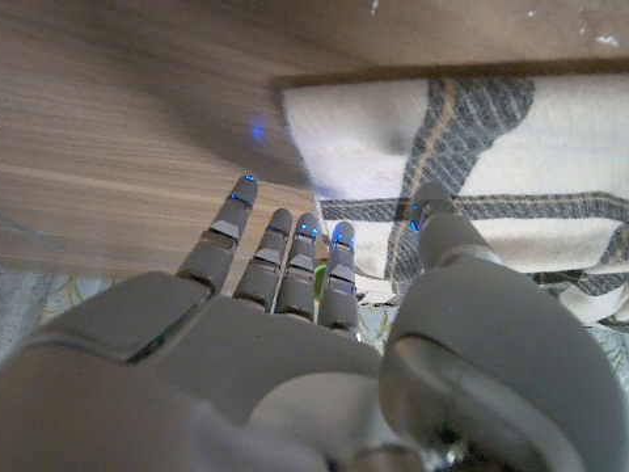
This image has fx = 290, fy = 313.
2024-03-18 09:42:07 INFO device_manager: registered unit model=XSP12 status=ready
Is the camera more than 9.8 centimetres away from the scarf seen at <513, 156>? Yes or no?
Yes
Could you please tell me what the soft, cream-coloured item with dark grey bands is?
A piece of patterned cloth
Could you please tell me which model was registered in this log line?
The registered model is XSP12.
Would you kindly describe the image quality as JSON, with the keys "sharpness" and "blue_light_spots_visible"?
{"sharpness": "somewhat soft", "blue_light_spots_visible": true}
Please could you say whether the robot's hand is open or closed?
The robot's hand is open, with its fingers extended.
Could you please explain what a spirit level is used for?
A spirit level is used to check whether a surface is perfectly horizontal or vertical.
